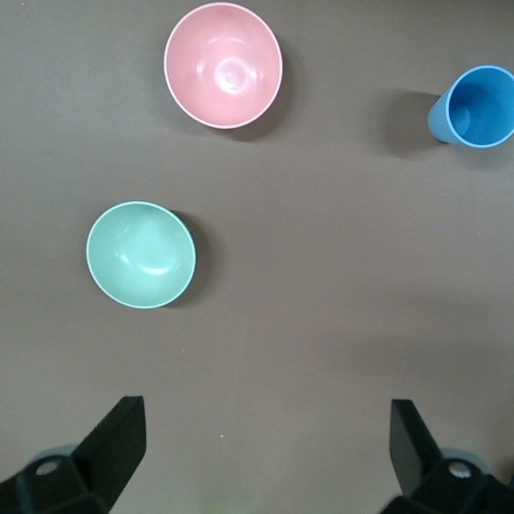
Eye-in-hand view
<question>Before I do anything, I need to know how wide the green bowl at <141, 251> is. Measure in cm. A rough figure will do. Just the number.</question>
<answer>13</answer>
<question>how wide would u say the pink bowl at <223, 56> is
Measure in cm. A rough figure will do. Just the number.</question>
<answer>14</answer>
